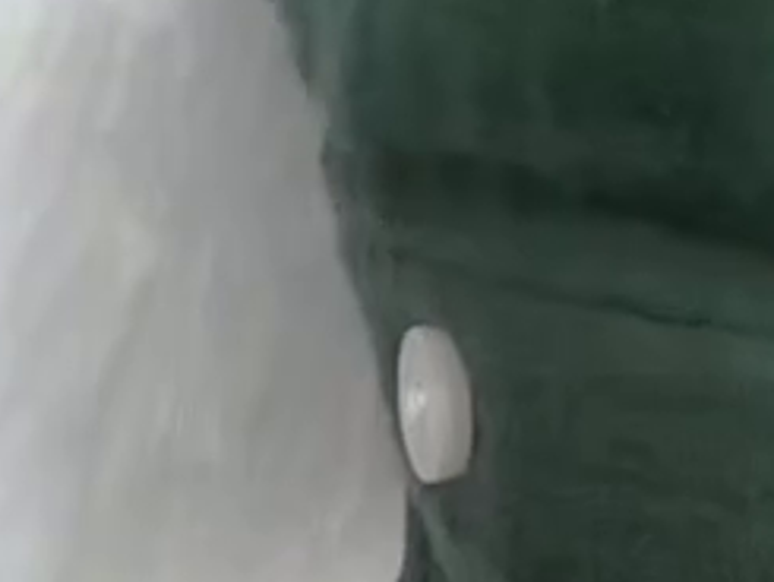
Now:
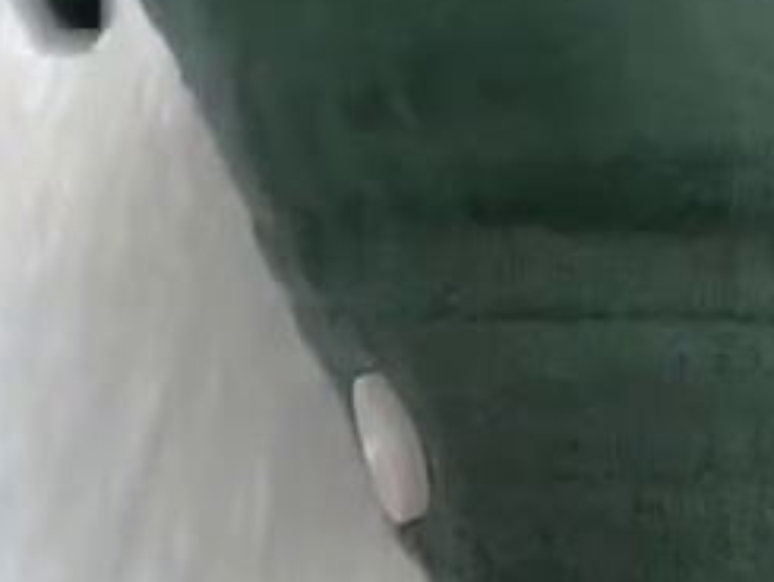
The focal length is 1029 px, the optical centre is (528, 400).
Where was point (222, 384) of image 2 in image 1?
[216, 258]
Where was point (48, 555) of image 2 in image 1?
[19, 417]
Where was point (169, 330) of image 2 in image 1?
[163, 195]
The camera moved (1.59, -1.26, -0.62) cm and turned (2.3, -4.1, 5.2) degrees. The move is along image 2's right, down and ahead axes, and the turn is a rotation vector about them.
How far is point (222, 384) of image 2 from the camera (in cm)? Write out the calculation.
Match in image 1: (216, 258)
Lens distortion: small
Without the rotation = (216, 258) rotated by (-2.3, 4.1, -5.2) degrees = (286, 327)
Disparity in x = 286 - 222 = 64 px
Pixels from centre = 286 - 528 = -242 px
Depth = (focal length * move right - pixels from centre * move ahead) / disparity = (1029 * 1.59 - (-242) * (-0.62)) / 64 = (1636.11 - 150.04) / 64 = 1486.07 / 64 = 23.2 cm
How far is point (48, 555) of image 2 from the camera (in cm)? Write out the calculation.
Match in image 1: (19, 417)
Lens distortion: small
Without the rotation = (19, 417) rotated by (-2.3, 4.1, -5.2) degrees = (112, 499)
Disparity in x = 112 - 48 = 64 px
Pixels from centre = 112 - 528 = -416 px
Depth = (focal length * move right - pixels from centre * move ahead) / disparity = (1029 * 1.59 - (-416) * (-0.62)) / 64 = (1636.11 - 257.92) / 64 = 1378.19 / 64 = 21.5 cm
